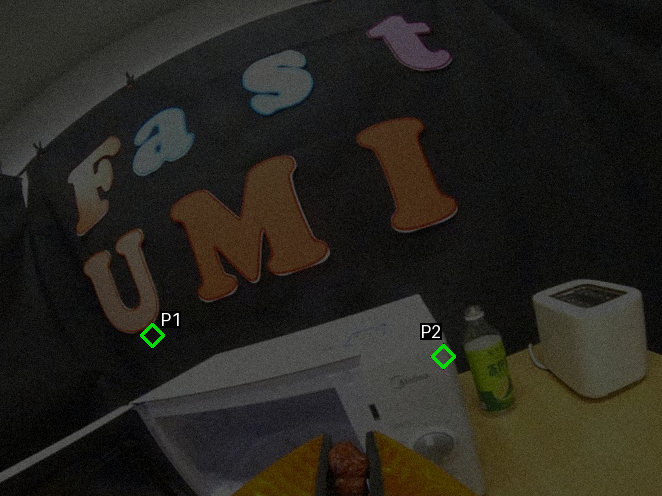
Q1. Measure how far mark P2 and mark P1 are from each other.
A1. Looks like 82.9 centimeters.

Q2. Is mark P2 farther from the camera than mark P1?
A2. no

